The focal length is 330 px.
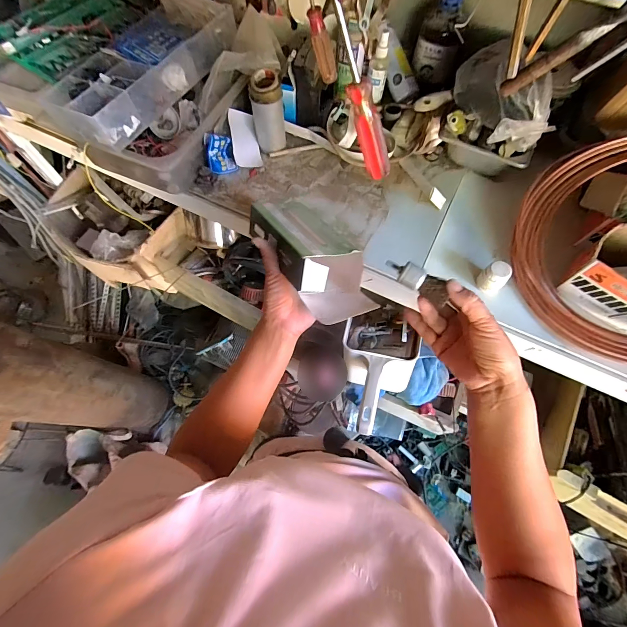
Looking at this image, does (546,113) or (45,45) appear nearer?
(546,113)

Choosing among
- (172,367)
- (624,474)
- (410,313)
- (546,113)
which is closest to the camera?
(410,313)

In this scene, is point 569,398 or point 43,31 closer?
point 43,31

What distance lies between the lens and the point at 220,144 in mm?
588

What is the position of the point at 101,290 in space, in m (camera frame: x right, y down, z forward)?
(-0.867, -0.095, 1.349)

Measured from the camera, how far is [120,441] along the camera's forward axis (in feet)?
3.866

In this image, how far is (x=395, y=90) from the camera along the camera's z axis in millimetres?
667

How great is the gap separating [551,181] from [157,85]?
630 mm

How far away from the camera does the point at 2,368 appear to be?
2.372 feet

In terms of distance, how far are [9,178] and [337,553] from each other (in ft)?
3.299

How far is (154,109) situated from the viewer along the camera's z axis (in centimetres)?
50.5

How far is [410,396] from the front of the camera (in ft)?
2.264

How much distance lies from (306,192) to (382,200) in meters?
0.140

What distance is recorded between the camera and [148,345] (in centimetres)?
143.0

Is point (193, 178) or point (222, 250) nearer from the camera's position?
point (193, 178)

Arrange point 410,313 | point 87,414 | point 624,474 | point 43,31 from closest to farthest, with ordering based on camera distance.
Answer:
point 410,313 → point 43,31 → point 624,474 → point 87,414

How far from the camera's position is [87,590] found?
0.510ft

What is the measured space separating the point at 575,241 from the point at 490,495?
17.75 inches

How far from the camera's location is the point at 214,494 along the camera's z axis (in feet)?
0.766

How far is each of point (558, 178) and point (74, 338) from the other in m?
1.643

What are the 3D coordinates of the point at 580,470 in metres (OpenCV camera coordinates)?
(0.552, 0.325, 0.683)

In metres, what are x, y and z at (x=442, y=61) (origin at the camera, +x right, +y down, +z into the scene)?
(0.250, -0.490, 0.641)

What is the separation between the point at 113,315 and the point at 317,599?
1552 mm
